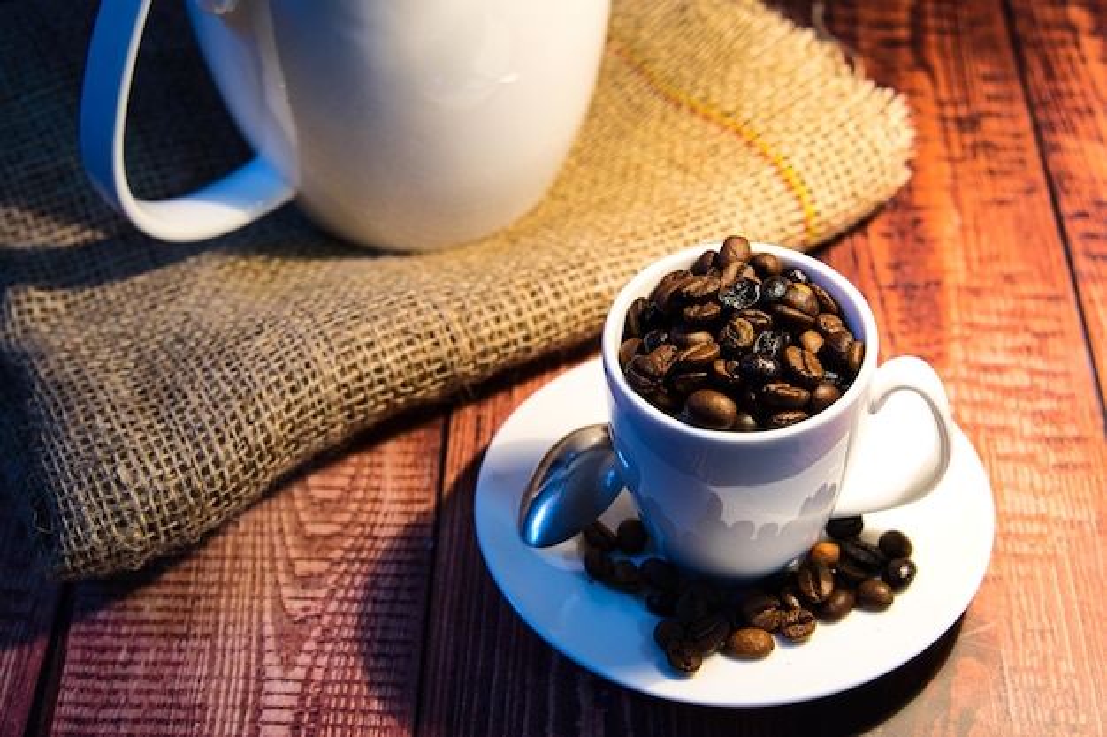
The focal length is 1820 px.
How long is the pile of coffee beans near column 750, row 605 physically? (Unit: inches) about 2.9 inches
Report the longest visible dimension of the cup handle near column 867, row 467. (Unit: inches) about 1.4 inches
camera to the white porcelain cup near column 771, row 467 distance pls
(Unit: inches) about 15.1 inches
How far should the jaws open to grab the cup handle near column 867, row 467? (Unit: inches) about 0.9 inches
Compute the depth of the white saucer near column 626, row 619 in camera coordinates. (Unit: inches) about 16.4 inches
